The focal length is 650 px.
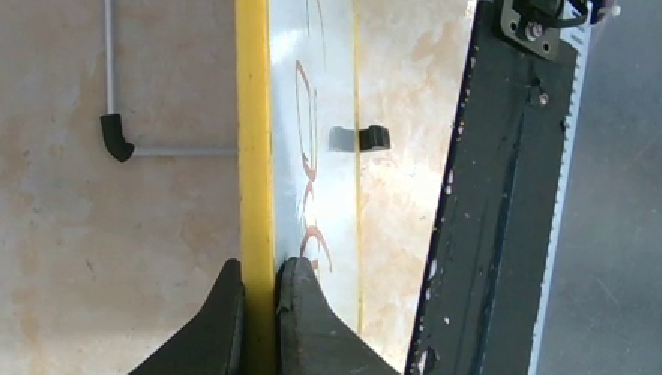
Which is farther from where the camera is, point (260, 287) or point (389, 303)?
point (389, 303)

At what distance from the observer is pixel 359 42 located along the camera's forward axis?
436 millimetres

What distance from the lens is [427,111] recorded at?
0.471 m

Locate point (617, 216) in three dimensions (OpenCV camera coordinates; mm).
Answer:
(250, 26, 597)

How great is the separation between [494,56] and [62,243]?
0.349 m

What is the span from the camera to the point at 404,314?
45.2 centimetres

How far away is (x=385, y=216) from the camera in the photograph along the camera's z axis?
0.445 m

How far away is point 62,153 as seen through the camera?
1.041ft

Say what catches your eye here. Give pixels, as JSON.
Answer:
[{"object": "grey wire stand", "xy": [108, 27]}]

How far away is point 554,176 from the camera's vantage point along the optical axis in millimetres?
547

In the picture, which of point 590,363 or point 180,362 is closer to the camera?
point 180,362

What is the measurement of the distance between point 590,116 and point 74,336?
1.507ft

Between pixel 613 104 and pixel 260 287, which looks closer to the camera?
pixel 260 287

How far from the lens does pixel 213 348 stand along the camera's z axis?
8.9cm

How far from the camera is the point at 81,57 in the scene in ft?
1.064

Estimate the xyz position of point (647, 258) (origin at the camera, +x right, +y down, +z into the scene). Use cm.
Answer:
(28.9, 6.6, 62.4)

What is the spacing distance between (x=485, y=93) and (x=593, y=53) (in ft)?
0.474

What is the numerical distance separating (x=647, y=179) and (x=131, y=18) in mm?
499
